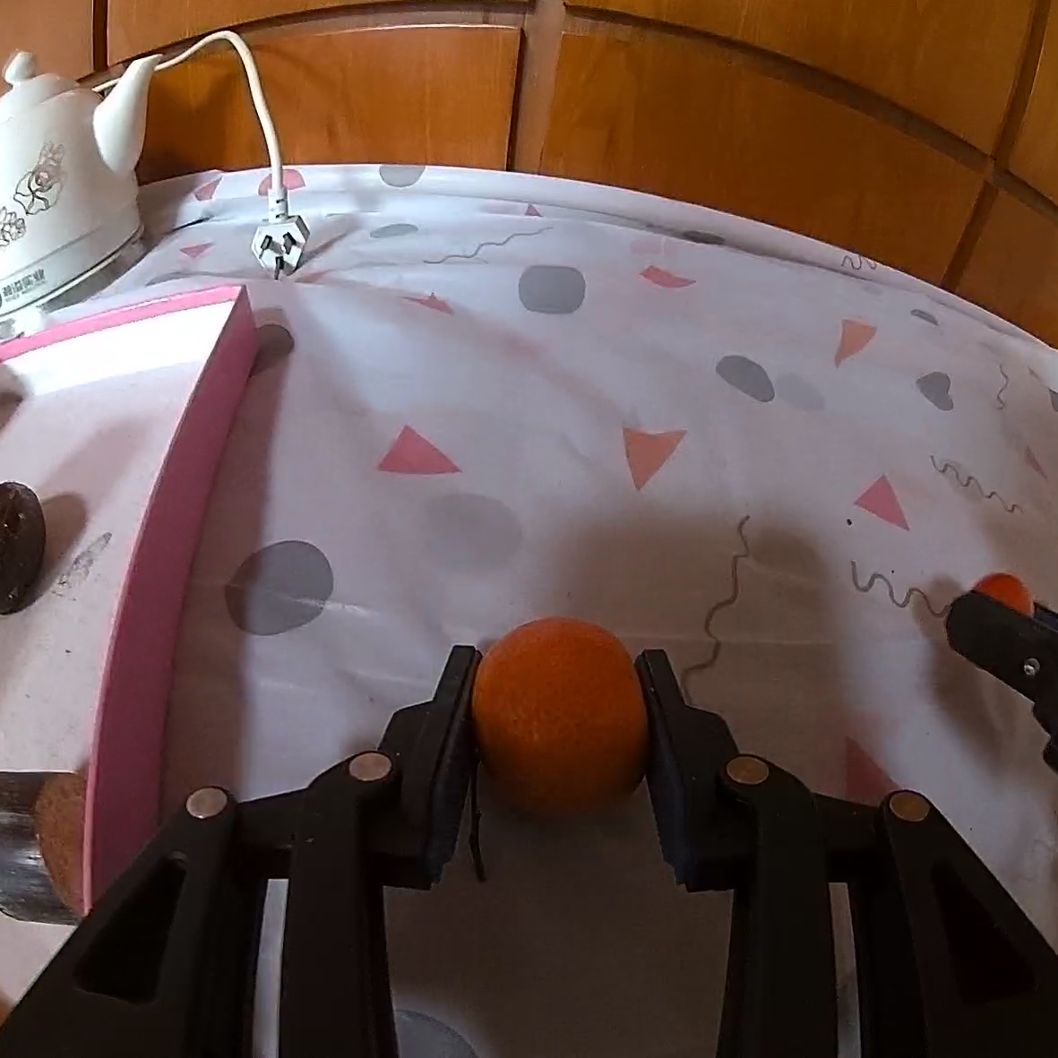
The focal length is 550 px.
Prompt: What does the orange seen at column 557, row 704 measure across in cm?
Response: 3.1

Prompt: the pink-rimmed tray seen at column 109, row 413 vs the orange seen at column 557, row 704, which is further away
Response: pink-rimmed tray

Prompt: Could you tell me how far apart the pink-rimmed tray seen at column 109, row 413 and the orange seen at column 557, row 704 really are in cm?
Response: 20.8

